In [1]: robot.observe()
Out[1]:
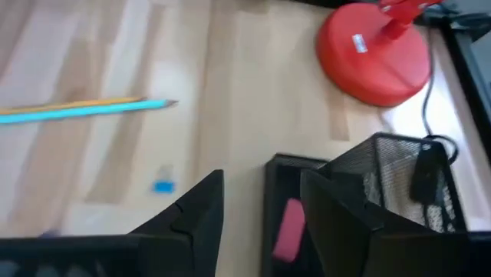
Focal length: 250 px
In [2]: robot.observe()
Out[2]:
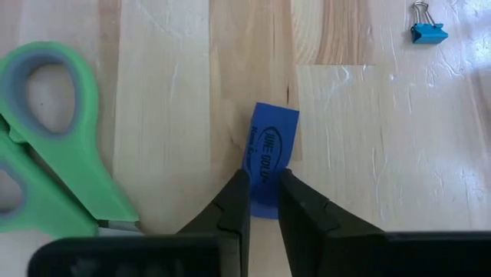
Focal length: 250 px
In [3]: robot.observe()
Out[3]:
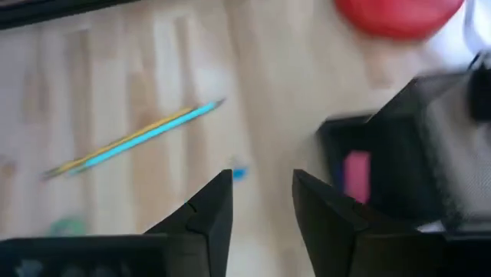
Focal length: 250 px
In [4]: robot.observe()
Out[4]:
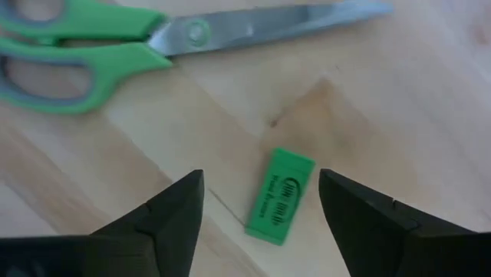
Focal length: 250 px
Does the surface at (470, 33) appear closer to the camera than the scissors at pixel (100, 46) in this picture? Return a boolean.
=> True
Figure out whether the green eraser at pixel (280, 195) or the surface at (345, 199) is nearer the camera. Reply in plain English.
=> Depth-wise, of the surface at (345, 199) and the green eraser at pixel (280, 195), the nearer is the surface at (345, 199).
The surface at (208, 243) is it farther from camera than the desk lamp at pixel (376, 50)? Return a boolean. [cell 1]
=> False
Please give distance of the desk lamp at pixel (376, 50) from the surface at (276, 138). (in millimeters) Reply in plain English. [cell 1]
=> A string stretched from the desk lamp at pixel (376, 50) to the surface at (276, 138) would measure 167 mm.
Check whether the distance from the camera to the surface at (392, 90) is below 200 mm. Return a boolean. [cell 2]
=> True
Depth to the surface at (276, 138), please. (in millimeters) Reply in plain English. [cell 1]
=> Along the camera's viewing axis, the surface at (276, 138) is 262 mm out.
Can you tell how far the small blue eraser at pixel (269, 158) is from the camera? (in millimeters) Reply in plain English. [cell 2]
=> The depth of the small blue eraser at pixel (269, 158) is 99 mm.
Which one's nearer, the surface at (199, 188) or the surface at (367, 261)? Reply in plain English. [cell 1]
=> Looking at the surface at (199, 188) and the surface at (367, 261), the camera sits closer to the surface at (367, 261).
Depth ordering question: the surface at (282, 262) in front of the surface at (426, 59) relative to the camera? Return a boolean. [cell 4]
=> False
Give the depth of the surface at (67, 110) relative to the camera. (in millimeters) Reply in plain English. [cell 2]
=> The surface at (67, 110) appears at a camera distance of 108 mm.
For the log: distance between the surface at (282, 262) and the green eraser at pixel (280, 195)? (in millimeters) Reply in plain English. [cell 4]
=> The surface at (282, 262) and the green eraser at pixel (280, 195) are 39 mm apart.
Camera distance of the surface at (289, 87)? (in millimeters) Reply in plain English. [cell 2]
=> From where the picture was taken, the surface at (289, 87) is about 120 mm away.
